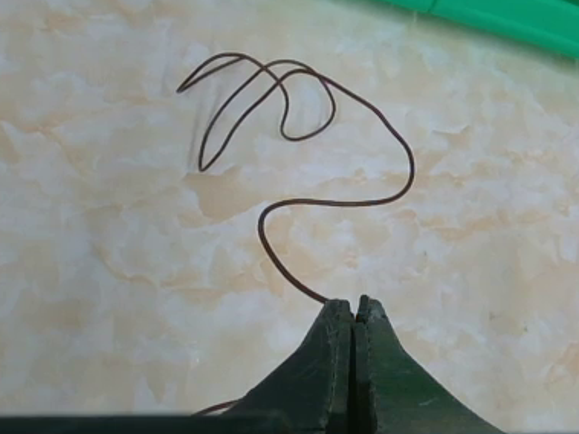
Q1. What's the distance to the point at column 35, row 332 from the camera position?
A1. 11.4 inches

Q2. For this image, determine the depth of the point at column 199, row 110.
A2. 13.1 inches

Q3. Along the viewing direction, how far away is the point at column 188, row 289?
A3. 12.1 inches

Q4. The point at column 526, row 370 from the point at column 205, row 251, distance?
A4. 7.7 inches

